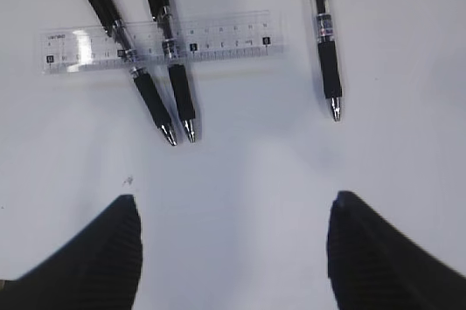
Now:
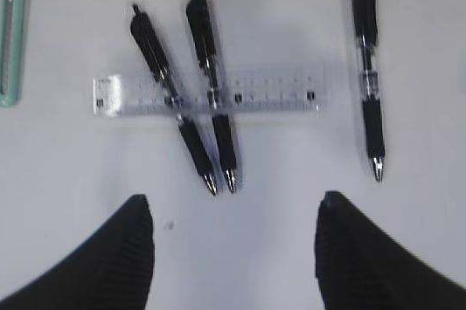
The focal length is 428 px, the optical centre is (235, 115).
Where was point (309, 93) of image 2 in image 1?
[265, 38]
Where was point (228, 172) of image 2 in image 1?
[187, 122]
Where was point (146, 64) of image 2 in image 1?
[97, 19]
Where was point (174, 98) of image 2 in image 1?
[127, 50]
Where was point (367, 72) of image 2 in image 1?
[321, 15]
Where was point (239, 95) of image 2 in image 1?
[194, 44]
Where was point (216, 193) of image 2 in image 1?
[175, 144]
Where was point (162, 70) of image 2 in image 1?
[114, 24]
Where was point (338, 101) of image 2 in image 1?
[294, 46]
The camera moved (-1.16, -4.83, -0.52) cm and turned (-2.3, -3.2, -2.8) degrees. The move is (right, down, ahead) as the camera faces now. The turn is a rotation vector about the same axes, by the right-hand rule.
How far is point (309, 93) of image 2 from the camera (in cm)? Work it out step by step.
Match in image 1: (265, 38)
Lens distortion: small
With the camera's turn undone = (265, 38) rotated by (2.3, 3.2, 2.8) degrees = (294, 22)
Disparity in y = 22 - 93 = -71 px
Pixels from centre = 22 - 115 = -93 px
Depth = (focal length * move down - pixels from centre * move ahead) / disparity = (428 * (-4.83) - (-93) * (-0.52)) / (-71) = (-2067.24 - 48.36) / (-71) = -2115.6 / (-71) = 29.8 cm
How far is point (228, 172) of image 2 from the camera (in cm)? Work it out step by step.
Match in image 1: (187, 122)
Lens distortion: small
With the camera's turn undone = (187, 122) rotated by (2.3, 3.2, 2.8) degrees = (211, 103)
Disparity in y = 103 - 172 = -69 px
Pixels from centre = 103 - 115 = -12 px
Depth = (focal length * move down - pixels from centre * move ahead) / disparity = (428 * (-4.83) - (-12) * (-0.52)) / (-69) = (-2067.24 - 6.24) / (-69) = -2073.48 / (-69) = 30.1 cm
